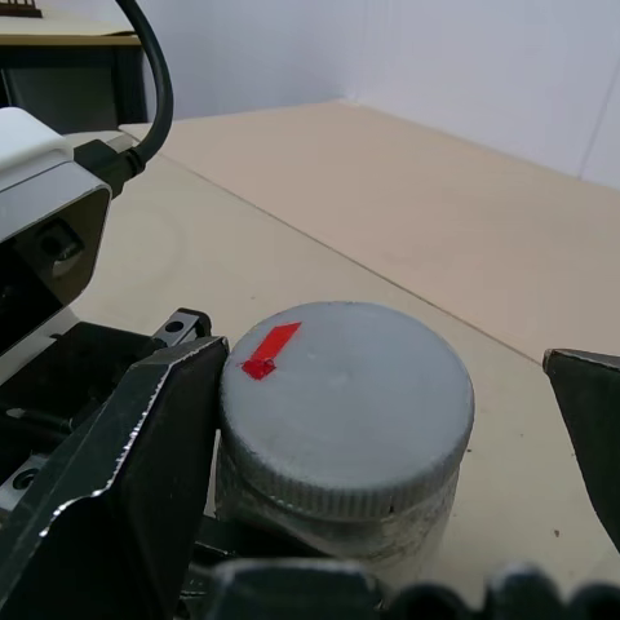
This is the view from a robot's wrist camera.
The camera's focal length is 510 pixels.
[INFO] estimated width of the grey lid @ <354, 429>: 44 mm
